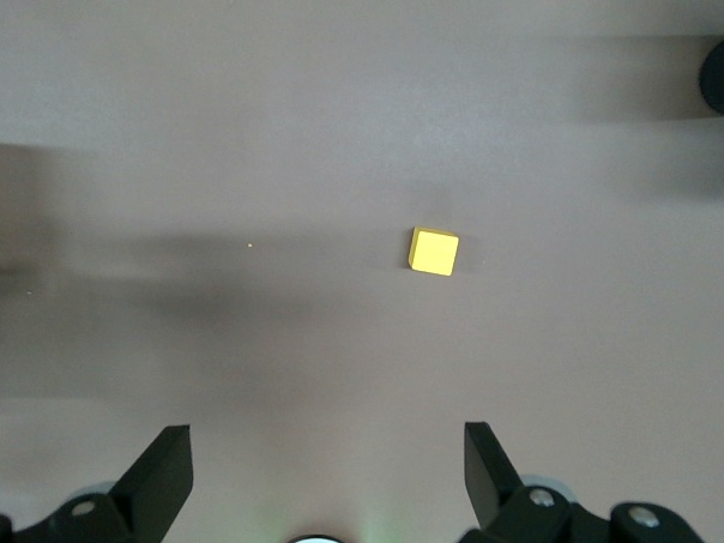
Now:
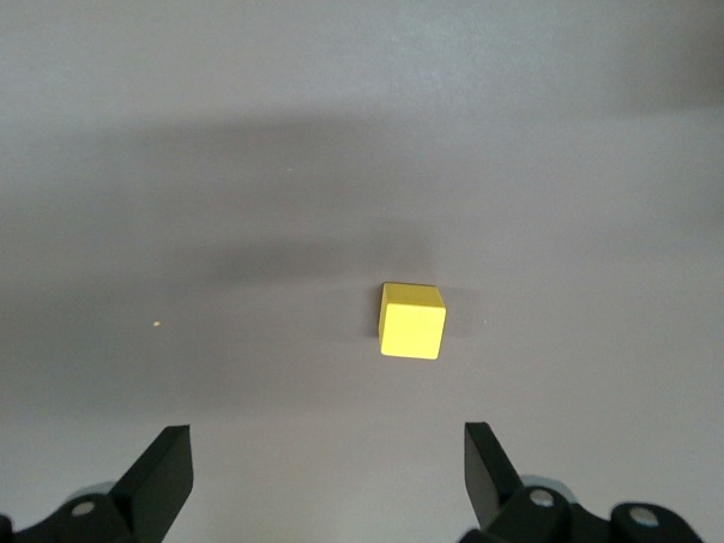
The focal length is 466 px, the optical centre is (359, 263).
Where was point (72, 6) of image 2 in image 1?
[235, 27]
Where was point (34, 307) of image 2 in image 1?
[163, 226]
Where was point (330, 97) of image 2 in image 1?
[390, 96]
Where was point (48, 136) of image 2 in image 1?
[201, 105]
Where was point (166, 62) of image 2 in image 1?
[288, 65]
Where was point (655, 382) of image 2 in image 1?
[603, 319]
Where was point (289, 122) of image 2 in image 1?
[362, 110]
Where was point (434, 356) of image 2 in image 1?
[448, 272]
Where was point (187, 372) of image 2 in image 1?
[264, 285]
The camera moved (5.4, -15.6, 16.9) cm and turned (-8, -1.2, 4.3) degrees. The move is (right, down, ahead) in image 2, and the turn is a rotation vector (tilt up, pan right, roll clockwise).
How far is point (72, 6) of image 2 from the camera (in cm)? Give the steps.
Same point in image 1: (235, 27)
Lens distortion: small
Without the rotation = (235, 27) rotated by (8, 1.2, -4.3) degrees = (214, -49)
Shift in x = 214 - 72 = 142 px
Pixels from centre = 214 - 359 = -145 px
Depth = (focal length * move right - pixels from centre * move ahead) / shift = (466 * 5.4 - (-145) * 16.9) / 142 = (2516.4 - (-2450.5)) / 142 = 4966.9 / 142 = 35.0 cm
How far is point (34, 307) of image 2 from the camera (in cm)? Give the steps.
Same point in image 1: (163, 226)
Lens distortion: small
Without the rotation = (163, 226) rotated by (8, 1.2, -4.3) degrees = (166, 175)
Shift in x = 166 - 34 = 132 px
Pixels from centre = 166 - 359 = -193 px
Depth = (focal length * move right - pixels from centre * move ahead) / shift = (466 * 5.4 - (-193) * 16.9) / 132 = (2516.4 - (-3261.7)) / 132 = 5778.1 / 132 = 43.8 cm
